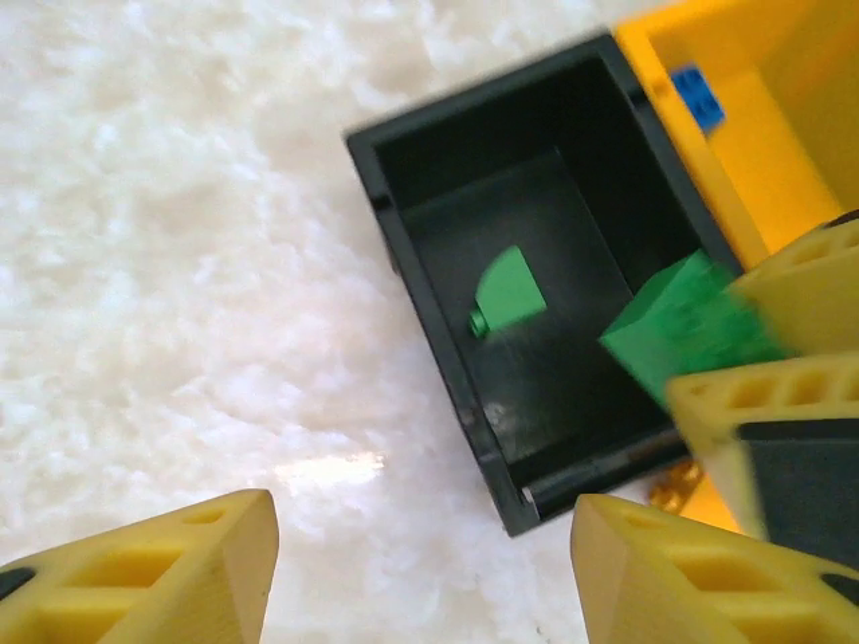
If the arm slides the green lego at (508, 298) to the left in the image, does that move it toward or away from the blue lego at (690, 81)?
Away from.
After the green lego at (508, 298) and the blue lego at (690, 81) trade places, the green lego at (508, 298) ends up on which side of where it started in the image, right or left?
Right.
